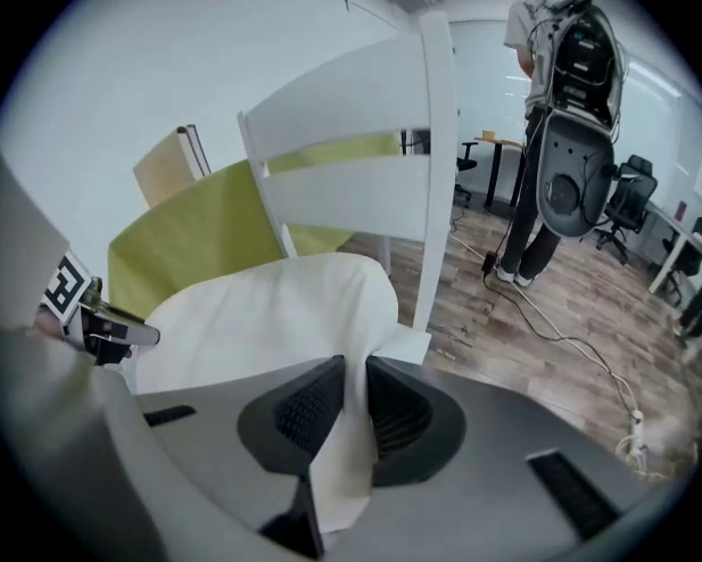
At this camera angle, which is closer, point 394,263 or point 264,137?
point 264,137

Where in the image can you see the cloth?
(351,418)

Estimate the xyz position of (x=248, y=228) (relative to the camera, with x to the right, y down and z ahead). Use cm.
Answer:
(-22.8, -11.7, 34.2)

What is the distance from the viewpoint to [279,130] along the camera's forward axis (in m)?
0.20

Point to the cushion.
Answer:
(273, 321)

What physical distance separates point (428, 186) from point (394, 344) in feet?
0.88

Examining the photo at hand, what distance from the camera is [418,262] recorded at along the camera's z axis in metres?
1.13

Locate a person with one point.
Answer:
(536, 160)

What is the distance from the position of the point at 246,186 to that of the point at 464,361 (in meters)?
0.95

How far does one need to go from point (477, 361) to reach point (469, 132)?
2757 millimetres

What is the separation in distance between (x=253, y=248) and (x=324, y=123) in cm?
30.5

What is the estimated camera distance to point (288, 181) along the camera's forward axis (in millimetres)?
266

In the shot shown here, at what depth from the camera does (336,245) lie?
577mm

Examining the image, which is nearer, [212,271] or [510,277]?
[212,271]

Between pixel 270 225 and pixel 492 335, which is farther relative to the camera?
pixel 492 335

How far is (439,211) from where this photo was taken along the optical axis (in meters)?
0.17

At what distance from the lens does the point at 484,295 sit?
836 mm

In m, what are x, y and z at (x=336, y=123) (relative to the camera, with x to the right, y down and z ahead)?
(-0.019, -0.191, 0.164)

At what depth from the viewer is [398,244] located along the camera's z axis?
1.32 meters

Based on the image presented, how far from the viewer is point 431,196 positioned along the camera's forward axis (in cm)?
16.5
